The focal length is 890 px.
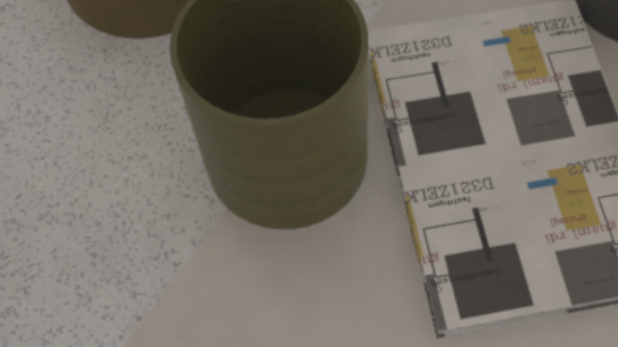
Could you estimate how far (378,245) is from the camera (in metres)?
0.463

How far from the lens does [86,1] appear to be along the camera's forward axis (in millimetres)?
518

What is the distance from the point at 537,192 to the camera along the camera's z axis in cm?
45.9

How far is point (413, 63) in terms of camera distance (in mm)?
502

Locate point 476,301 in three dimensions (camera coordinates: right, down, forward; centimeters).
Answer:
(8.2, 6.3, 43.2)

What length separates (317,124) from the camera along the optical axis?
38.8 cm

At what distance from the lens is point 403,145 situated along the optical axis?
0.477 m

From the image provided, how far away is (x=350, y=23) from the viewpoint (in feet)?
1.372

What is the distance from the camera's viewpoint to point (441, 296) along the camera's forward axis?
1.426 feet

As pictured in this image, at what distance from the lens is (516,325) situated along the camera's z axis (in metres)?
0.438
